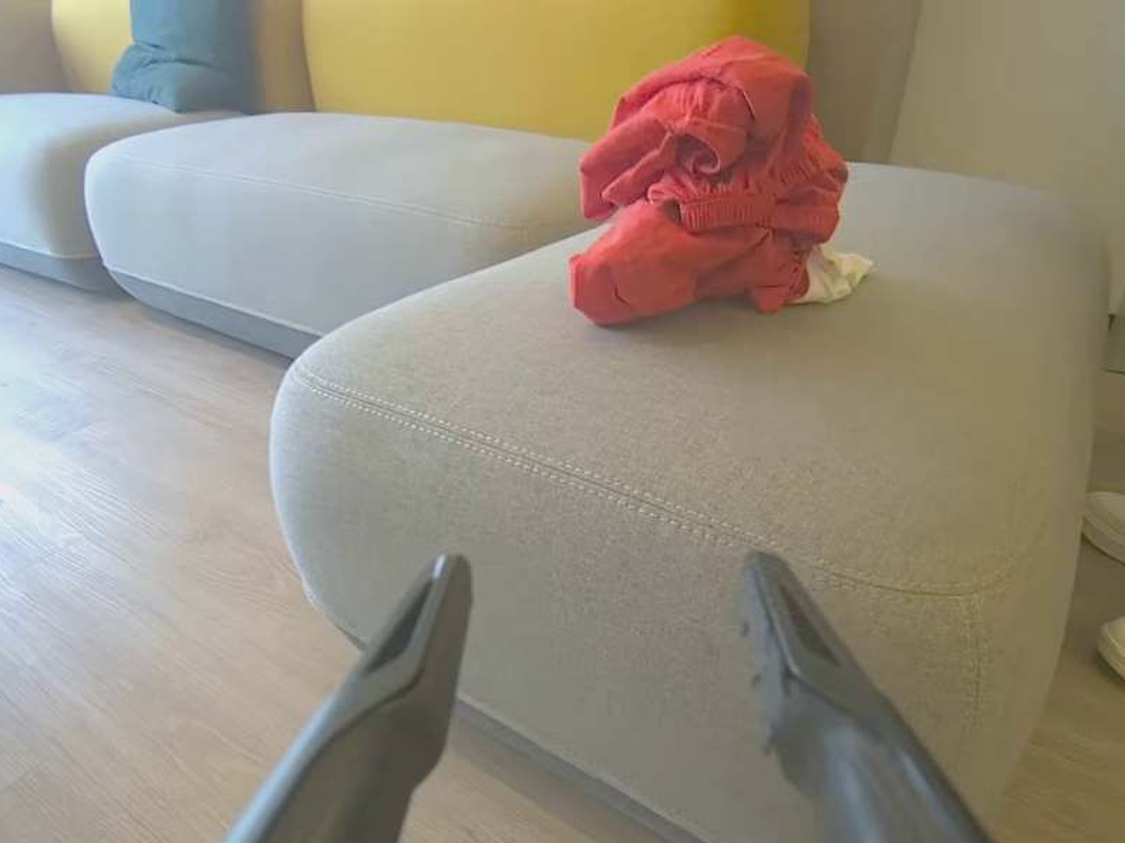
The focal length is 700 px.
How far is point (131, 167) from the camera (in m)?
1.208
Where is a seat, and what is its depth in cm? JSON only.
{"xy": [716, 425], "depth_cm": 40.2}
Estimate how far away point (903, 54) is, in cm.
134.9
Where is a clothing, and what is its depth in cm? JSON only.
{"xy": [707, 186], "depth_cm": 44.7}
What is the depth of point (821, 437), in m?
0.391
